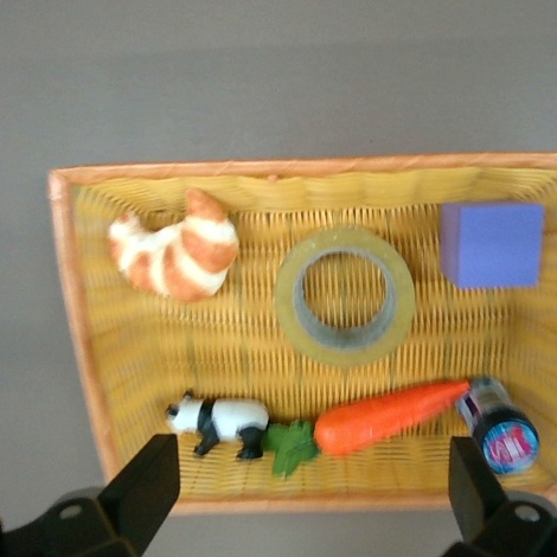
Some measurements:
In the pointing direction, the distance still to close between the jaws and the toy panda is 23.1 cm.
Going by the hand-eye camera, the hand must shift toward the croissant up.
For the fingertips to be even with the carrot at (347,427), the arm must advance 22.8 cm.
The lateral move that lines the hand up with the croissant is 11.5 cm left.
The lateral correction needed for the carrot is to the right.
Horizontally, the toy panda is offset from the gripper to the left.
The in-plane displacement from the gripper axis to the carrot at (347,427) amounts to 1.4 cm right and 7.8 cm down.
